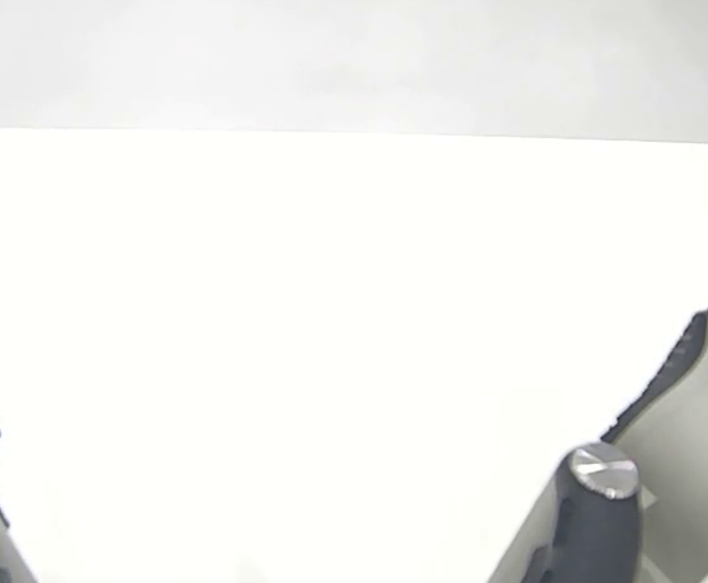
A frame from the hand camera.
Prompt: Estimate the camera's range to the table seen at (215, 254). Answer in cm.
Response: 34.9 cm.

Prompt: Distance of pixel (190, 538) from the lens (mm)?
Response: 274 mm.

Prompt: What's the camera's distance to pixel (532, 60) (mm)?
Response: 1274 mm.

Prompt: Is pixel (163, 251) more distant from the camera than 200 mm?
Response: Yes.

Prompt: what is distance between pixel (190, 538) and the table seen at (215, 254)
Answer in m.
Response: 0.156 m.

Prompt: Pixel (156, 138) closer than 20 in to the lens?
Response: Yes.

